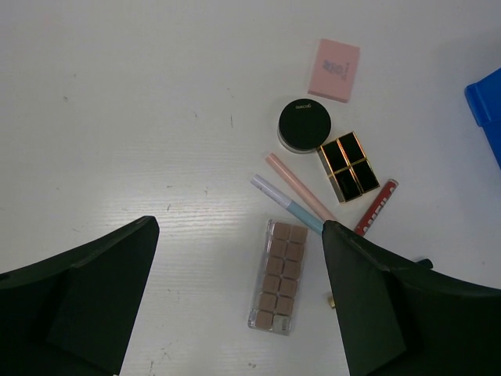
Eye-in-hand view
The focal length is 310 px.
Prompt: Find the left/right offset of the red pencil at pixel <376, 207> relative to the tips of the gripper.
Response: right by 158 millimetres

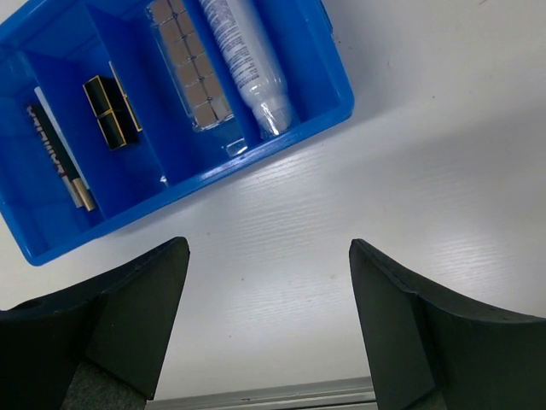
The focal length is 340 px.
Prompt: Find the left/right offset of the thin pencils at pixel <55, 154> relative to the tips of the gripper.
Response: left by 252 millimetres

